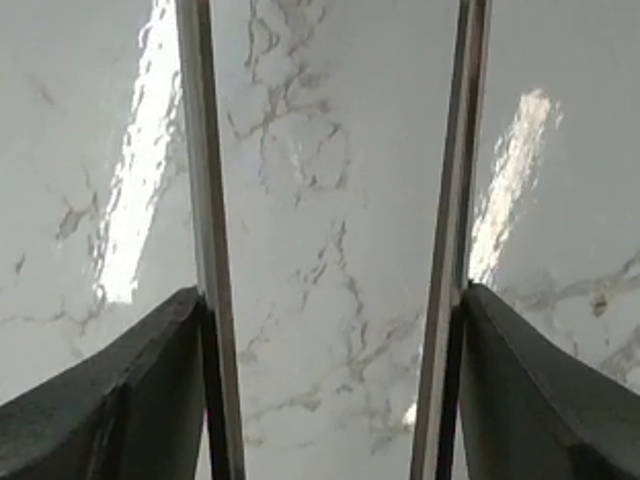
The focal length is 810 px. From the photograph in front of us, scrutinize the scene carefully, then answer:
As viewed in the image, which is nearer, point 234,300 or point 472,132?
point 472,132

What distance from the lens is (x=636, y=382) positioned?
26.6 centimetres

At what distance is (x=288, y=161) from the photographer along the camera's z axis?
0.779 ft

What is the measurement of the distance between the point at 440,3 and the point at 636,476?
0.577 ft

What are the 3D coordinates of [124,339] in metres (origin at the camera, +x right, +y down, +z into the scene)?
(-0.028, 0.014, 0.116)

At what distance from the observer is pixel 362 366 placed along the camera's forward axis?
0.868 ft

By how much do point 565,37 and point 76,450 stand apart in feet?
0.616

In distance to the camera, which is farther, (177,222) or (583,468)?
(177,222)

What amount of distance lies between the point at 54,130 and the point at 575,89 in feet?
0.497

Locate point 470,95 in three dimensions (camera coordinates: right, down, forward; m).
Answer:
(0.043, -0.042, 0.229)

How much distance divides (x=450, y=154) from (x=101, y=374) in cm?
15.5

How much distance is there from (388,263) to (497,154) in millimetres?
47

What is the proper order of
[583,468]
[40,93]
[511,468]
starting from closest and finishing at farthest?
[583,468]
[511,468]
[40,93]

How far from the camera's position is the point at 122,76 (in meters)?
0.228

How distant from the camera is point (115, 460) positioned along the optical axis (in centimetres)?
8.8

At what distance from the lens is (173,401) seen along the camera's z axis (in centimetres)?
11.6

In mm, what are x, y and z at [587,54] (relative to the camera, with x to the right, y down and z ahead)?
(76, -53, 225)

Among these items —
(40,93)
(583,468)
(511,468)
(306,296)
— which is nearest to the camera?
(583,468)

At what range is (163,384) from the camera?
4.31 inches

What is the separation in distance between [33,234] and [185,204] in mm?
48

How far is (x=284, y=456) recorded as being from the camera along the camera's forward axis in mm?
279

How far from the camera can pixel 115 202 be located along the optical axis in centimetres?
24.3

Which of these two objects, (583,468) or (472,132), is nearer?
(583,468)
